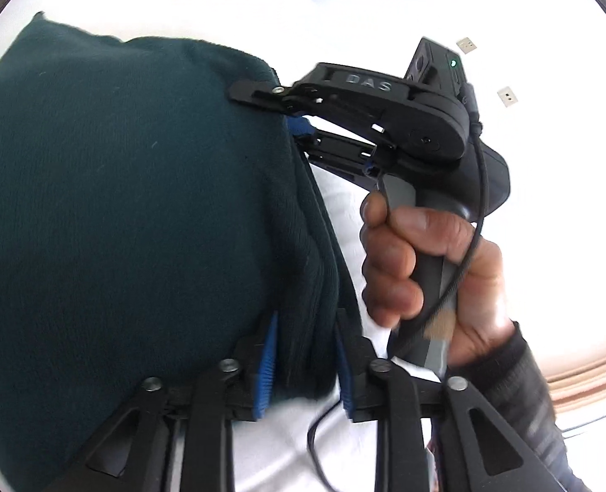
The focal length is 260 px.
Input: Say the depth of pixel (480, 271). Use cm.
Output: Roughly 11.5 centimeters.
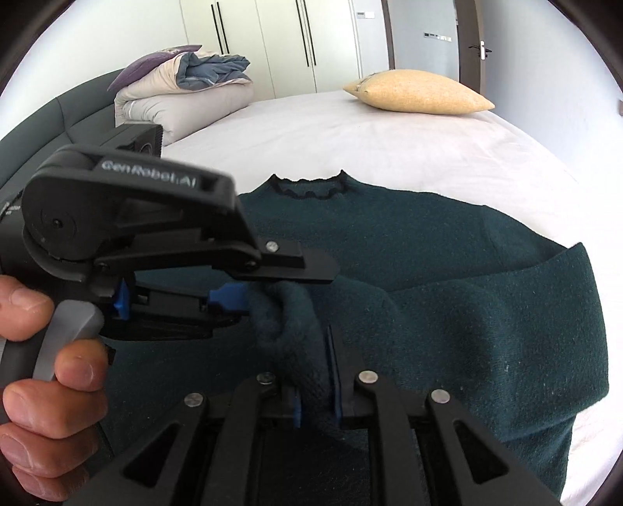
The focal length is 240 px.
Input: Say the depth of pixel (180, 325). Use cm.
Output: Roughly 10.5 centimeters.
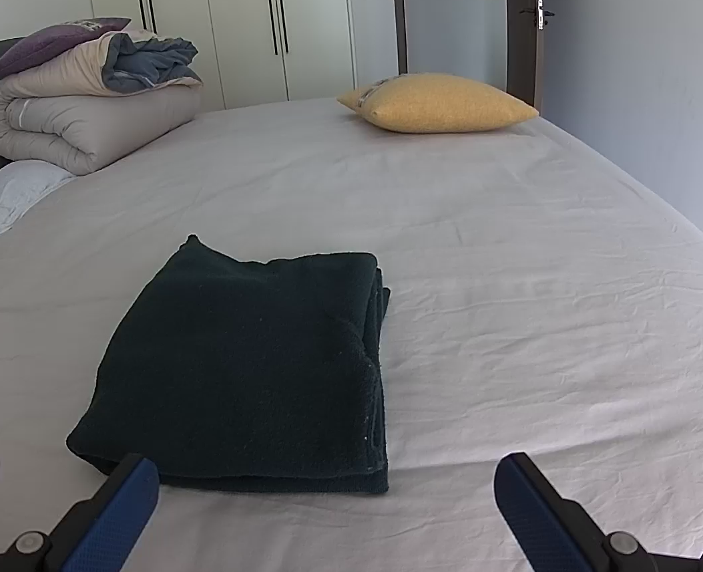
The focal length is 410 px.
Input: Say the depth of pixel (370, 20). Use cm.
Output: Roughly 234.3 centimeters.
